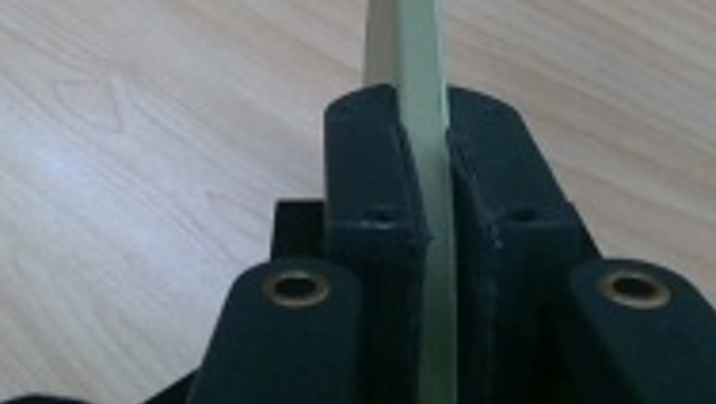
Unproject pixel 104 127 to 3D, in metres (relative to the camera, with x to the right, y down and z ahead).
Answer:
(-0.085, -0.025, 0.274)

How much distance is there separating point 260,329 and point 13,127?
23.4 centimetres

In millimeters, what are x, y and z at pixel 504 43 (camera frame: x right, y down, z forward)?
(51, -56, 288)

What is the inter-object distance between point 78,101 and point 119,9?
38 millimetres

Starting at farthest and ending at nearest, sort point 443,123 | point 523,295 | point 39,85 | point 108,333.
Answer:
point 39,85 → point 108,333 → point 443,123 → point 523,295

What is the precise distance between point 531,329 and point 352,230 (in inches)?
0.76

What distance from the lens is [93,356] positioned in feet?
0.817

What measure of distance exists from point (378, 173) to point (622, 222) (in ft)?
0.649

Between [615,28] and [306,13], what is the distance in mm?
110

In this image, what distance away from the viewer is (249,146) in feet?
0.895

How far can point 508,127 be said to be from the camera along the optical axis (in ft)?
0.326

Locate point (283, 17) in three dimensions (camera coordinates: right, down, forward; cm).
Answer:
(-2.7, -6.6, 29.0)

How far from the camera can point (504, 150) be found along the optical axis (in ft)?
0.303

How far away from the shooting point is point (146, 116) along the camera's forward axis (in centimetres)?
27.6

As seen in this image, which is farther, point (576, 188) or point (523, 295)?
point (576, 188)

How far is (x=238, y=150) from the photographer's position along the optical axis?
0.272 m

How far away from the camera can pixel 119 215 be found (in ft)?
0.865

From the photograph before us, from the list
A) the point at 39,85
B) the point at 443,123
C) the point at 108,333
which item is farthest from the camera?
the point at 39,85

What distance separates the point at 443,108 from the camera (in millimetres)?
103

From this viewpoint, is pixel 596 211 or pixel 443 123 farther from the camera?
pixel 596 211

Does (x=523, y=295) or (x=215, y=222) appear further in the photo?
(x=215, y=222)

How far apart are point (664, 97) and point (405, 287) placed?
0.230 meters

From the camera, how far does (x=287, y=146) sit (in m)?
0.273
